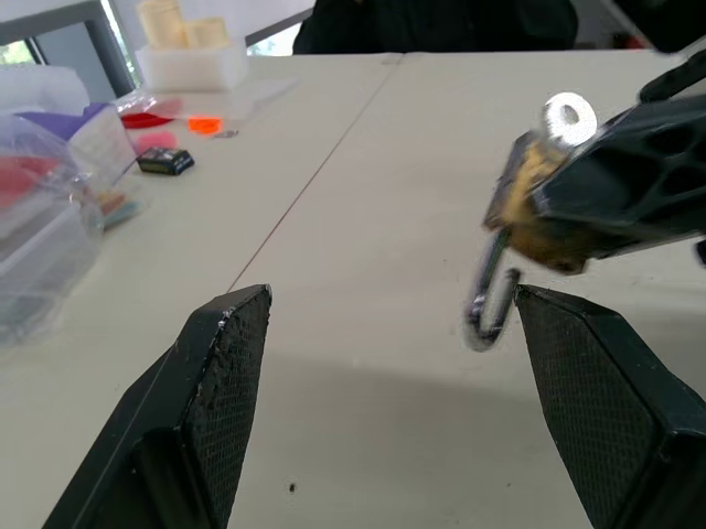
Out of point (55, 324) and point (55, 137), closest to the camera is point (55, 324).
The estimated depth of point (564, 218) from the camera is 7.8 centimeters.
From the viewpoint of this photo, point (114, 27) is 85.8 centimeters away.
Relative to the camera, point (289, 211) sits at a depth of 34.1 centimeters.
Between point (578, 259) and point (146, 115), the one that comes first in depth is point (578, 259).
